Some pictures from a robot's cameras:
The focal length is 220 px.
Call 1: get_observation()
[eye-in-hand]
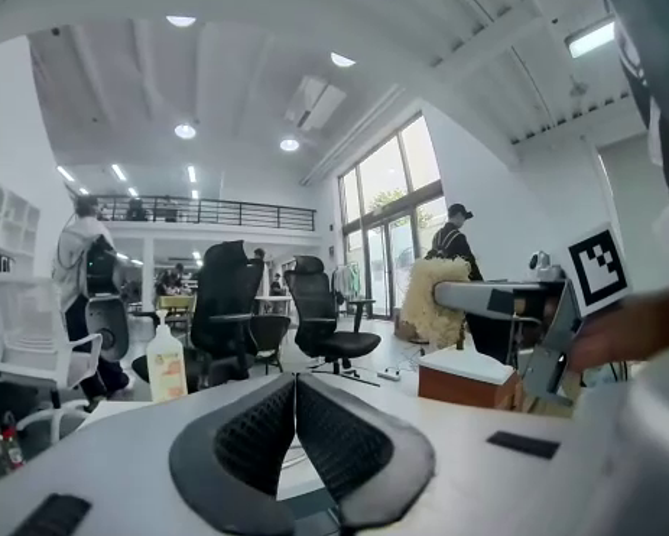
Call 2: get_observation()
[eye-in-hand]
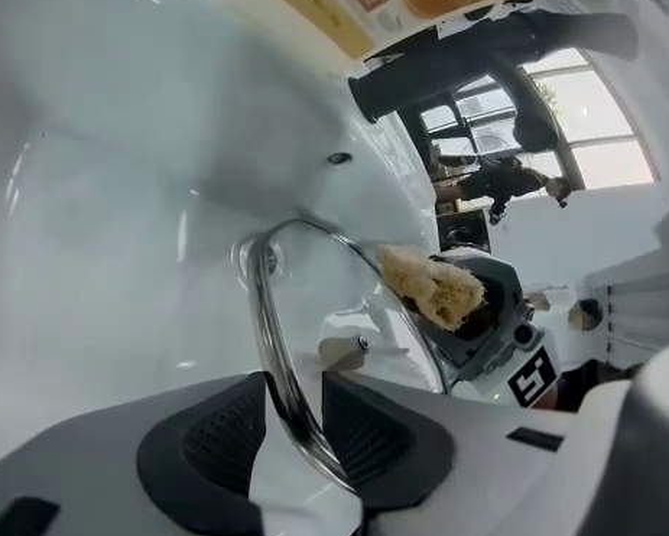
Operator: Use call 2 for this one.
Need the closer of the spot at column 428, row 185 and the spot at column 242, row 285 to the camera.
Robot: the spot at column 242, row 285
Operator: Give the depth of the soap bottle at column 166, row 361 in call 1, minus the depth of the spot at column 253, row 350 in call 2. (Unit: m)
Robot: 0.3 m
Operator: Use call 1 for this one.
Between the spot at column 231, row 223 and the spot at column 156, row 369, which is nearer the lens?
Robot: the spot at column 156, row 369
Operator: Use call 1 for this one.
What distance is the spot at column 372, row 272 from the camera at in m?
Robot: 5.7 m
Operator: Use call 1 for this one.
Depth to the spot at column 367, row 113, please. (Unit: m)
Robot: 4.4 m
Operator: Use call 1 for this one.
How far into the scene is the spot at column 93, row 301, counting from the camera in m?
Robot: 0.9 m
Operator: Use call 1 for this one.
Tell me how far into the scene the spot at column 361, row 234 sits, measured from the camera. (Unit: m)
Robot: 5.9 m
